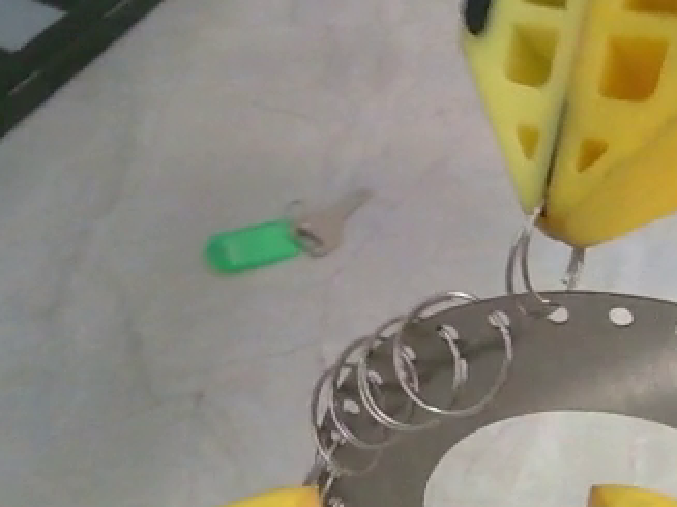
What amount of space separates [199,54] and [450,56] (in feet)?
0.512

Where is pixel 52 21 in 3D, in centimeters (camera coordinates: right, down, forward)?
(-15.1, -12.5, 45.3)

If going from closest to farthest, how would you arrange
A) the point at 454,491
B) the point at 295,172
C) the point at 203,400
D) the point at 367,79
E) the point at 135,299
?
the point at 454,491 < the point at 203,400 < the point at 135,299 < the point at 295,172 < the point at 367,79

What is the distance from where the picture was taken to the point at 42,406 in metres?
0.353

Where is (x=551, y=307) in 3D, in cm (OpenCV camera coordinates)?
(3.7, 0.9, 13.7)

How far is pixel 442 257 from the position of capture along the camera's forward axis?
0.411 metres

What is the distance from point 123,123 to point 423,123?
0.168m

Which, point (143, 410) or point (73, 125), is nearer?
point (143, 410)

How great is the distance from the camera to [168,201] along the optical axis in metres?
0.428

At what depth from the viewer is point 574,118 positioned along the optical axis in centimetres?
12.7

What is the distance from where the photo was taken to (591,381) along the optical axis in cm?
13.9

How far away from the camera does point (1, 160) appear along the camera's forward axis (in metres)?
0.442

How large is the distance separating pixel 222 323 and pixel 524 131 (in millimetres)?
265

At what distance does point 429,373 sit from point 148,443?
8.96 inches

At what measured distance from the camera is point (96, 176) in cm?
43.7

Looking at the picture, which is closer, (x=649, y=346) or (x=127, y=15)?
(x=649, y=346)

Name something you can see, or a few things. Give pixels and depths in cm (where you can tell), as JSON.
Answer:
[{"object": "keyring", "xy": [330, 220]}, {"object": "green key", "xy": [261, 243], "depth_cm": 40.7}]

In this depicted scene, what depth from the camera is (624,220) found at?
0.133 meters
